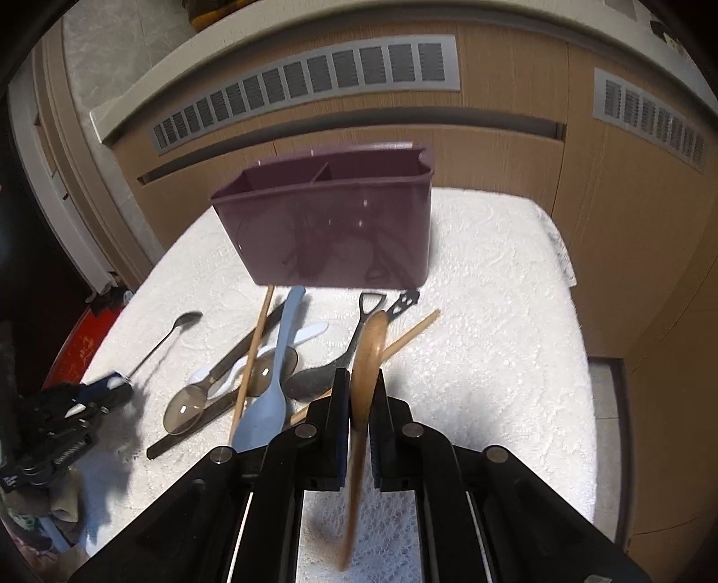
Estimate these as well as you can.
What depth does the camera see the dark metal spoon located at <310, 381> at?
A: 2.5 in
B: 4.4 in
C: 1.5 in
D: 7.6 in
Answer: D
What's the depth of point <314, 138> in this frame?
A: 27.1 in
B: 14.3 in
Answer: B
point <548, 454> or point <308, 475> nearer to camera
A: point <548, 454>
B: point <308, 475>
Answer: B
